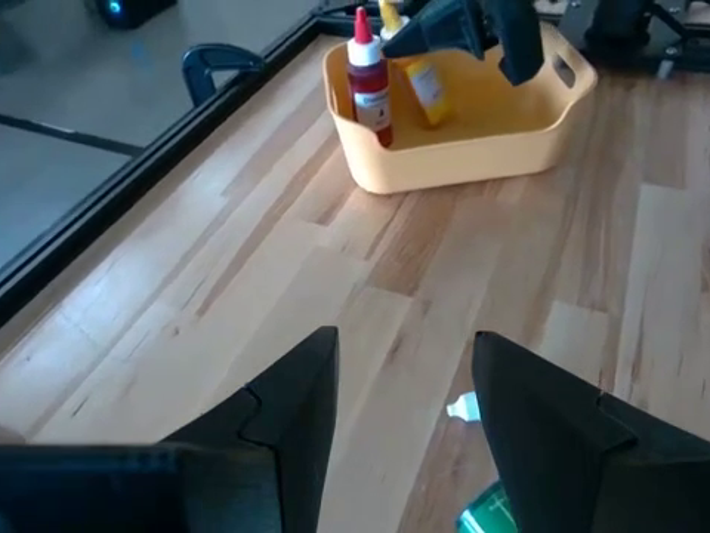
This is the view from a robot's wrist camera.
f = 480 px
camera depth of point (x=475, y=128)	46 centimeters
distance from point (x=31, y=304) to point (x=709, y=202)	53 centimeters
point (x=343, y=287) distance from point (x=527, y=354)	26 centimeters
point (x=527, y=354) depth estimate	9 centimeters
